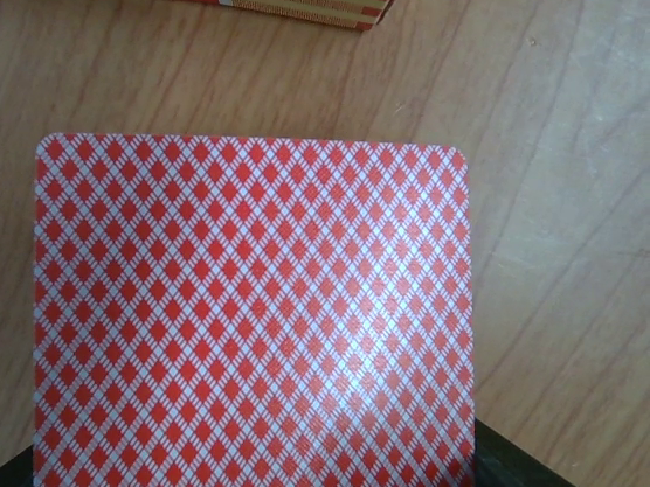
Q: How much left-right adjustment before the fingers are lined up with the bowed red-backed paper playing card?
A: Left by 0.3 cm.
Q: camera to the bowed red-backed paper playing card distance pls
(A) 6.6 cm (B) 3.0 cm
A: (A)
